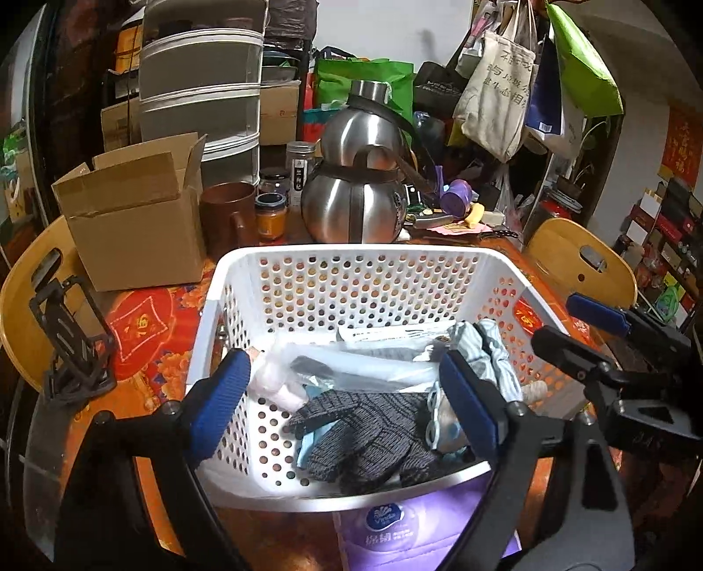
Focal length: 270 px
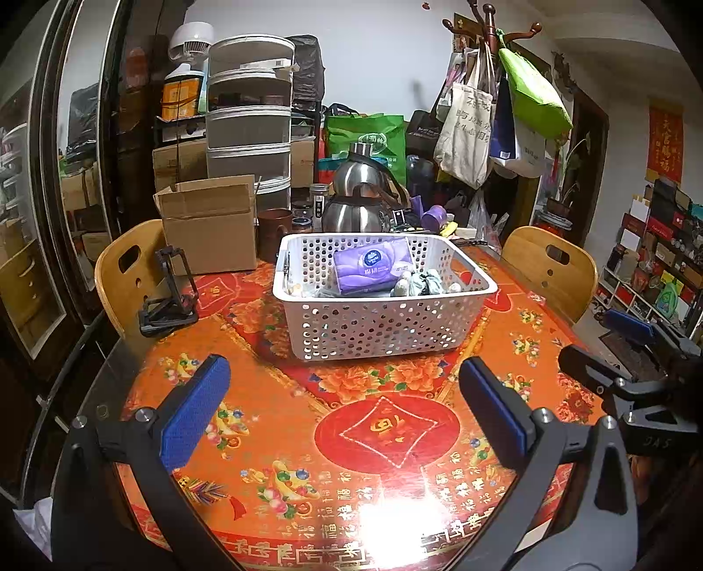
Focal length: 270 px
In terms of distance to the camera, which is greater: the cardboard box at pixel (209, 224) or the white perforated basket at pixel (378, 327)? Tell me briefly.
Probably the cardboard box.
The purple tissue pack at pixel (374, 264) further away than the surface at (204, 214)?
No.
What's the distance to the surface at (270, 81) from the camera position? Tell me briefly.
It's about 53.4 centimetres away.
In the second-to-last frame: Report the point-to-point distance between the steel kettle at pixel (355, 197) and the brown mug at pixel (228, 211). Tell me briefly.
That's roughly 18.1 centimetres.
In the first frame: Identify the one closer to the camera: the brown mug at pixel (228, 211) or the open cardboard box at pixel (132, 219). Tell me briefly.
The open cardboard box is closer to the camera.
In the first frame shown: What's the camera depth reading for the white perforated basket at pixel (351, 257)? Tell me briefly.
26.5 centimetres.
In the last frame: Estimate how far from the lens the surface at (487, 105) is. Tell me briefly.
74.8 centimetres.
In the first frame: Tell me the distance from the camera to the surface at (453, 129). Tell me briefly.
Maybe 95.9 centimetres.
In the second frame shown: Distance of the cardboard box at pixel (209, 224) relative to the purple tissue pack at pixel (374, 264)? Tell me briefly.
It's about 36.1 centimetres.
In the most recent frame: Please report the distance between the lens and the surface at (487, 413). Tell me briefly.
Roughly 7.9 centimetres.
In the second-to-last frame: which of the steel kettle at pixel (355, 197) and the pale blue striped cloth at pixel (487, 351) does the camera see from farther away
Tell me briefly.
Looks like the steel kettle.
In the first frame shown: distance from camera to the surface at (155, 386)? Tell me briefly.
Approximately 23.3 centimetres.
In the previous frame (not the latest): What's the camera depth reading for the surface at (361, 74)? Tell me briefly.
Roughly 79.0 centimetres from the viewpoint.
